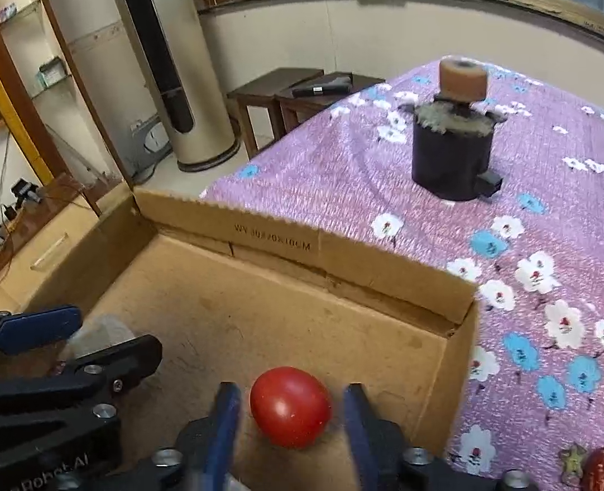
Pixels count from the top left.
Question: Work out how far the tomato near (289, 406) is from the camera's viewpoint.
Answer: about 11 cm

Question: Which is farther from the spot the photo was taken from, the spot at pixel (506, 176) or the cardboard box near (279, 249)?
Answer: the spot at pixel (506, 176)

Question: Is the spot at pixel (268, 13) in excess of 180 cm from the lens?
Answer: no

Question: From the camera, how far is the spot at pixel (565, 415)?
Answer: about 11 cm

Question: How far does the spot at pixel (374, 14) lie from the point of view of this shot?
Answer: about 107 cm

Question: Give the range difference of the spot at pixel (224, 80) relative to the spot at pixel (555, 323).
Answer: about 168 cm

